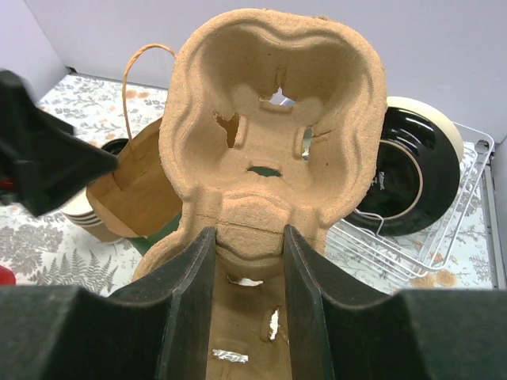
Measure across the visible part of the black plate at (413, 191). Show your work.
True size ≈ 18.9 cm
Edge pixels: (396, 235), (431, 120)
Size in pixels = sqrt((431 - 396)^2 + (235 - 120)^2) = 120 px
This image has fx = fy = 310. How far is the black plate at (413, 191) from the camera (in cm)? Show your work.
Distance = focal length * true size / size in pixels = 310 * 18.9 / 120 = 48.8 cm
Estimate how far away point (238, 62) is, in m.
0.166
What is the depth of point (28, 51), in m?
0.833
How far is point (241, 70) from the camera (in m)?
0.171
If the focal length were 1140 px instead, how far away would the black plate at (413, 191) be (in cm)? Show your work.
Distance = focal length * true size / size in pixels = 1140 * 18.9 / 120 = 179.6 cm
